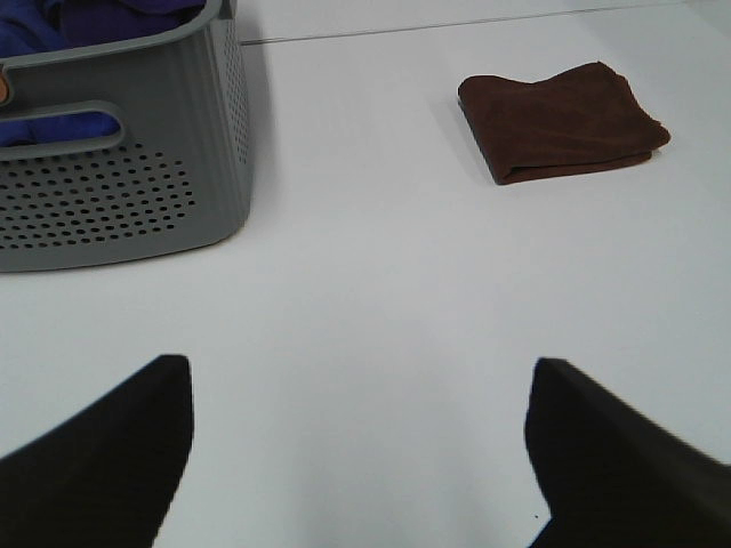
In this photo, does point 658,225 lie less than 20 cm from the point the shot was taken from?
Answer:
no
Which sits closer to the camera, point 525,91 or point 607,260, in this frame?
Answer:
point 607,260
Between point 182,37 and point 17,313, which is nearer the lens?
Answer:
point 182,37
